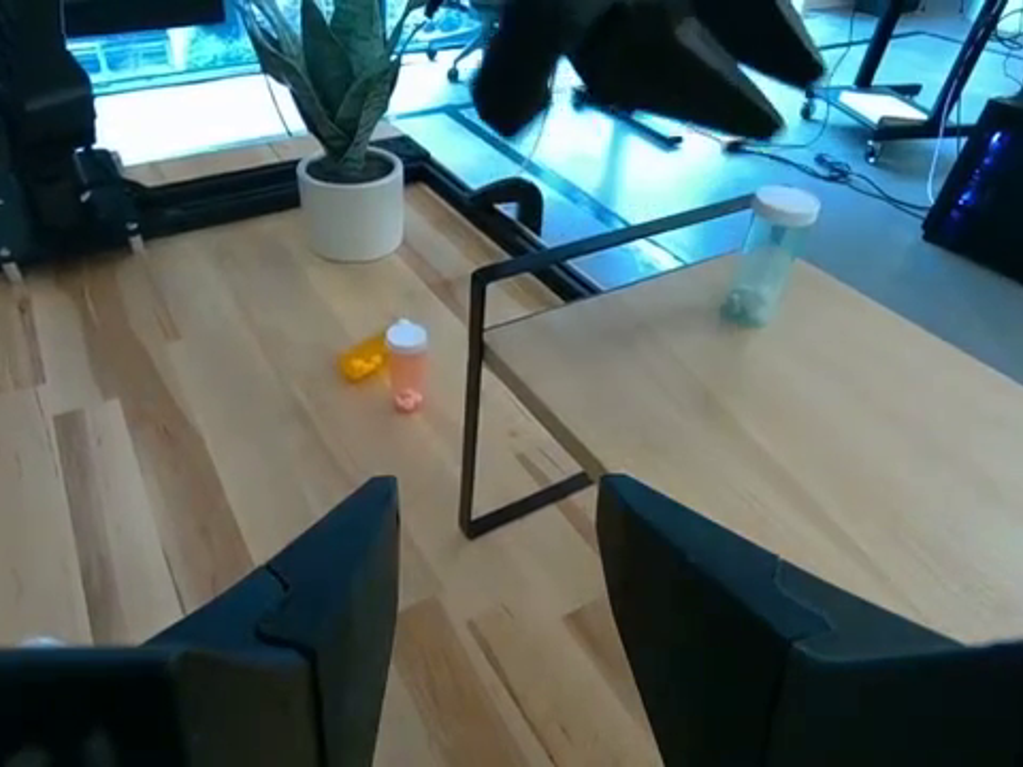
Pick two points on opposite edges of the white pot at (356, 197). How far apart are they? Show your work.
Real size ≈ 9.4 cm
Edge pixels: (301, 212), (403, 201)
Size in pixels = √((403 - 301)² + (212 - 201)²) = 103 px
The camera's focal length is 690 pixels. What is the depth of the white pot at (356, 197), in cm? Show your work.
Distance from the camera = focal length · real size / size in pixels = 690 · 9.4 / 103 = 63.0 cm
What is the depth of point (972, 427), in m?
0.289
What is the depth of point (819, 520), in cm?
24.4
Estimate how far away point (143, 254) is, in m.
0.646
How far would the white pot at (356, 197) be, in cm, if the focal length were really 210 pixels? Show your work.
Distance from the camera = focal length · real size / size in pixels = 210 · 9.4 / 103 = 19.2 cm
